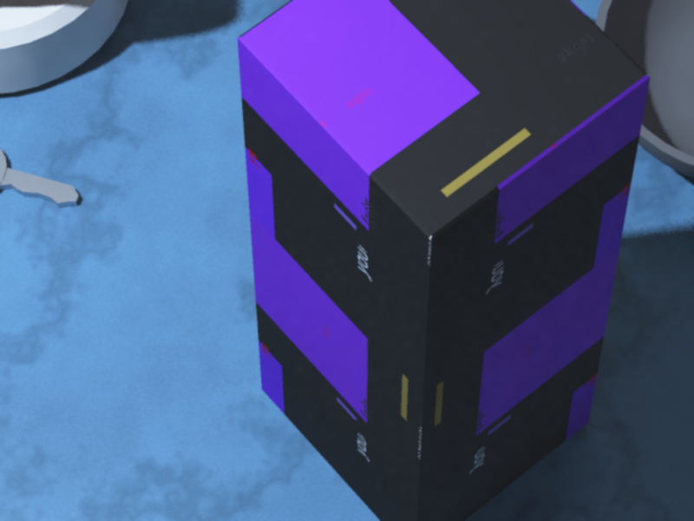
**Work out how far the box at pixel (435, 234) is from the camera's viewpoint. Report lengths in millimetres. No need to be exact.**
~670 mm.

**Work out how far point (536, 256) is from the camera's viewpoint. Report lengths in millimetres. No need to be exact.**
~729 mm.

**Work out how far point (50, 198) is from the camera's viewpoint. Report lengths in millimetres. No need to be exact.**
~907 mm.

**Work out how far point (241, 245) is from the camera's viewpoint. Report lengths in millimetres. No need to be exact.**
~902 mm.

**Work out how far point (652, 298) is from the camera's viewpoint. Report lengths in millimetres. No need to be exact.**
~893 mm.

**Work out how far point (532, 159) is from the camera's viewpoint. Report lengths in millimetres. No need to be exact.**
~679 mm.

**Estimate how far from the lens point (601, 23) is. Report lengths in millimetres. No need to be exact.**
~902 mm.

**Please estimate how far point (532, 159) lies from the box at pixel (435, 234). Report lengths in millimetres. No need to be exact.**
~31 mm.

